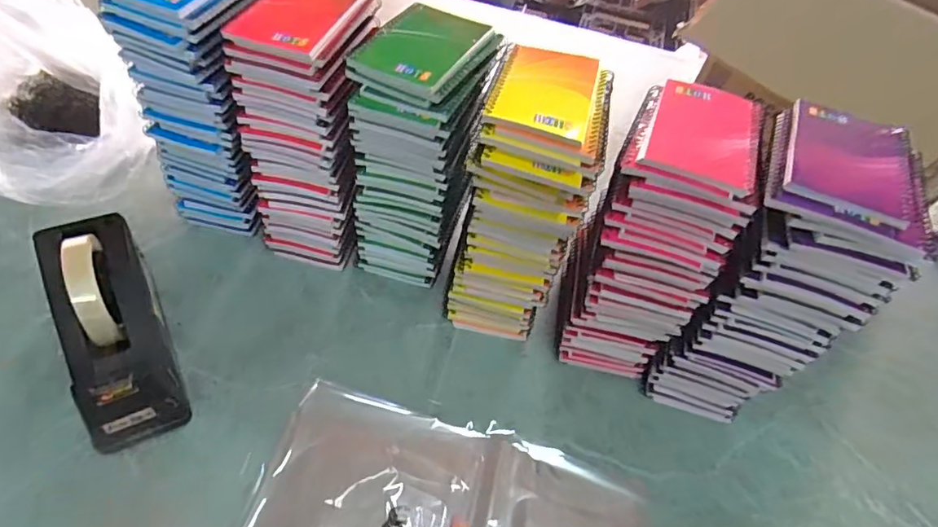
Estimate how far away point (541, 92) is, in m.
0.44
